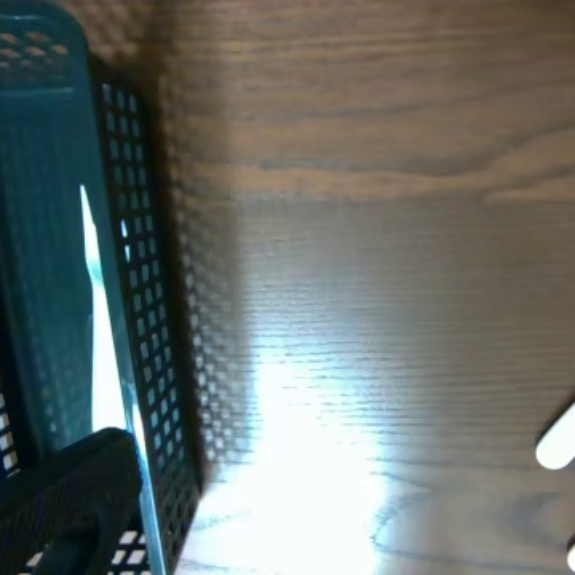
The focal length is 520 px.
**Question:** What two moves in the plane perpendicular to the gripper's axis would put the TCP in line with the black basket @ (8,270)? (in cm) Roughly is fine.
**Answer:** Left: 21 cm, down: 5 cm

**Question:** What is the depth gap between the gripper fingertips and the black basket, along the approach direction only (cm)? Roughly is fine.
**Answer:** 21 cm

